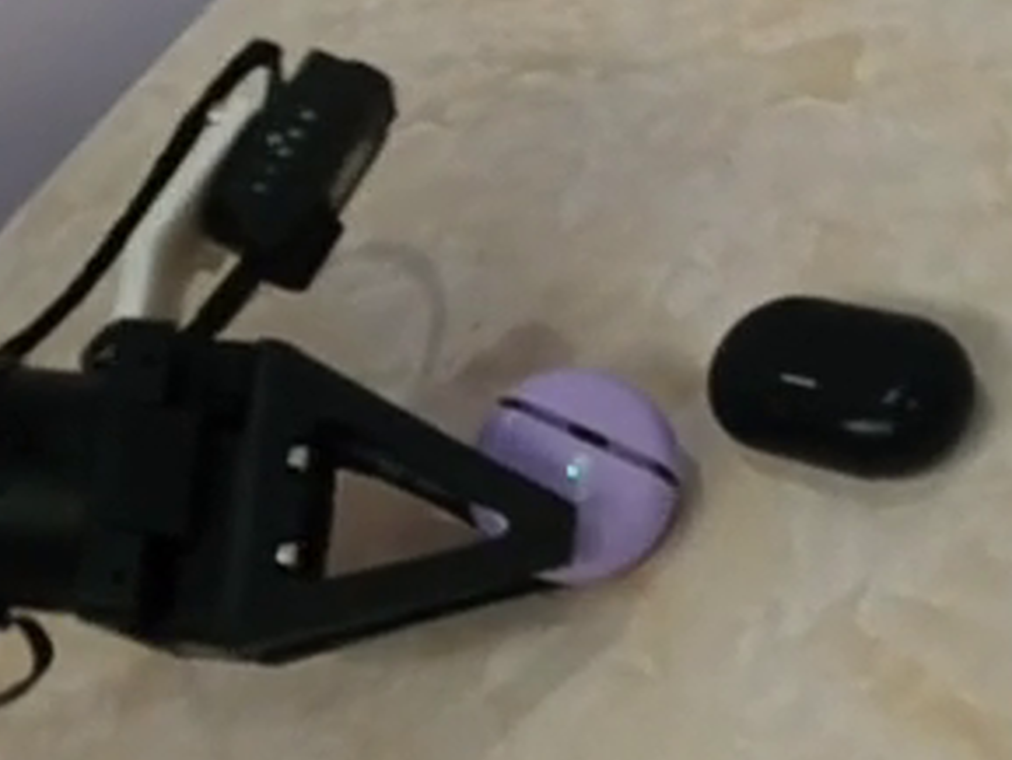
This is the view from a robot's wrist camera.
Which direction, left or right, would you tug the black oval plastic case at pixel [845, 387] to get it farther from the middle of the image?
Right.

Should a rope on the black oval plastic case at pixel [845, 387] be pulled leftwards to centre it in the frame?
Yes.

